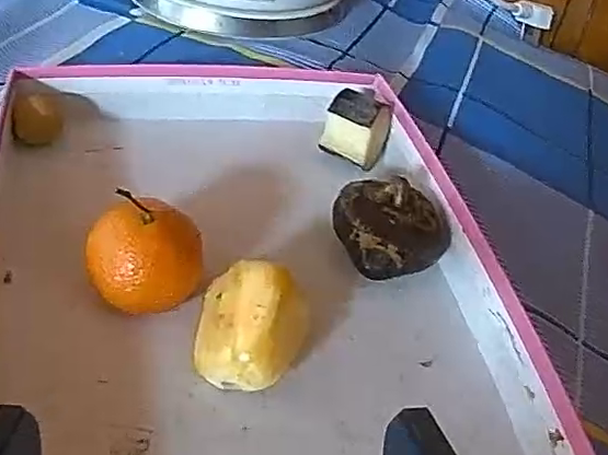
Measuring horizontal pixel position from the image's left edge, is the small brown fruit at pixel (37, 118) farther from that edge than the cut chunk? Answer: no
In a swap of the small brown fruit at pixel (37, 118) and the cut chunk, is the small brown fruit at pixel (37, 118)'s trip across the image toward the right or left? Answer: right
